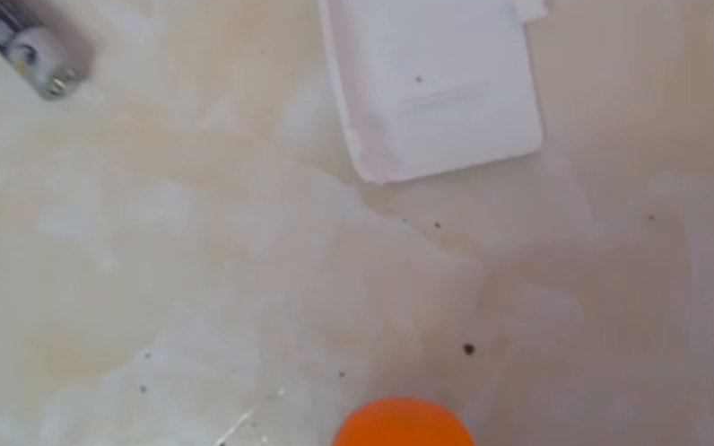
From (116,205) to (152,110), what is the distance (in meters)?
0.019

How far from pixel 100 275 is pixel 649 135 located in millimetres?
110

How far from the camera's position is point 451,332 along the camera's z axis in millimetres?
114

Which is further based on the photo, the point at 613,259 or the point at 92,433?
the point at 92,433

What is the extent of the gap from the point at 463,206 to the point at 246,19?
0.055 meters

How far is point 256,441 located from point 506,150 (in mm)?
72

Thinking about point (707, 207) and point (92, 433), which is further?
point (92, 433)

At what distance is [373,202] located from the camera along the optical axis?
11.6 centimetres

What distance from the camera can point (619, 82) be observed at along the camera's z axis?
0.107m

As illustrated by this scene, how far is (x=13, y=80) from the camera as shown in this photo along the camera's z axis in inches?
5.05

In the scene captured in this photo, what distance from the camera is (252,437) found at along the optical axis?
12.3 cm

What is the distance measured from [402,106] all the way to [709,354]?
7.0cm

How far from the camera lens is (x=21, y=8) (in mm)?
121

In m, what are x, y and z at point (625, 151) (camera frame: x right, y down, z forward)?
(0.049, -0.012, 0.107)

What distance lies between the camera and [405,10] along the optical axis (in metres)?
0.109

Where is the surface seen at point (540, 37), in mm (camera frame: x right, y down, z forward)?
(34, -32, 108)

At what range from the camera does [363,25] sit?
112 mm

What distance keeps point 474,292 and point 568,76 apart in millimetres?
41

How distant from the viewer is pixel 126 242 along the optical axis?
0.125 meters

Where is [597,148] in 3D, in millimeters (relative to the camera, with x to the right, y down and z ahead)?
(45, -13, 108)
